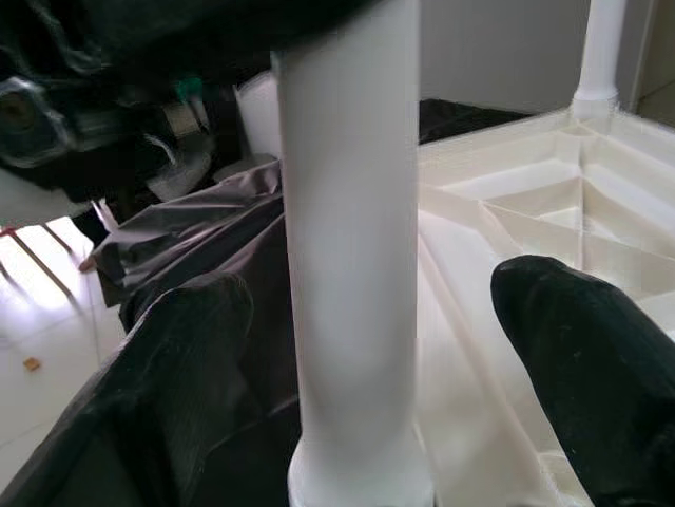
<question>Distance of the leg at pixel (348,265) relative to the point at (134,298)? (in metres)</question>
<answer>approx. 0.413 metres</answer>
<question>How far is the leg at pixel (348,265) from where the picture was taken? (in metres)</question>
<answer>approx. 0.099 metres</answer>
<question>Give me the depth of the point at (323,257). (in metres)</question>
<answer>approx. 0.100 metres</answer>
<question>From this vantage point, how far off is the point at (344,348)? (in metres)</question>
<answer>approx. 0.105 metres</answer>
